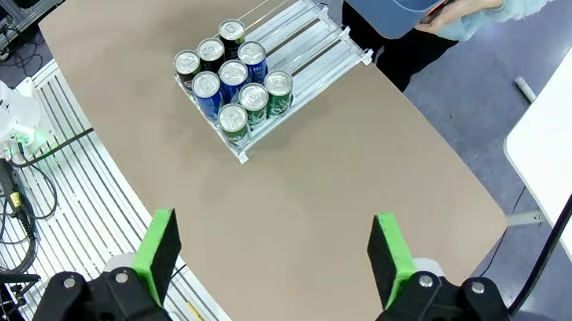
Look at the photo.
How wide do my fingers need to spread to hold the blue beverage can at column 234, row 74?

About 4.5 centimeters

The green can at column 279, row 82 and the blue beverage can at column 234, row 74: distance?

About 8.2 centimeters

